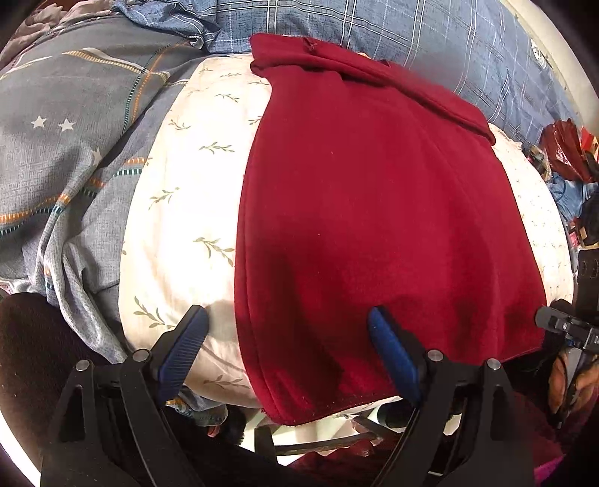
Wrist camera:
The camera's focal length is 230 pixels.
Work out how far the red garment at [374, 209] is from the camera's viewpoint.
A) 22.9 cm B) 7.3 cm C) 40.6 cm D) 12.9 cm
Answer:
D) 12.9 cm
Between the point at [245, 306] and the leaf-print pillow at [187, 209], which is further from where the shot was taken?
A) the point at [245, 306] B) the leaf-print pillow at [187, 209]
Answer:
B) the leaf-print pillow at [187, 209]
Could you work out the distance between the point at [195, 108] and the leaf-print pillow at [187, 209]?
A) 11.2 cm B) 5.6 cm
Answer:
A) 11.2 cm
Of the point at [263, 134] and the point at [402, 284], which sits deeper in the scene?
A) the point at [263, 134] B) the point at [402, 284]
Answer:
A) the point at [263, 134]
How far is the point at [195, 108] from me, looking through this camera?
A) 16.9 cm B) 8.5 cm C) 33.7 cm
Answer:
A) 16.9 cm
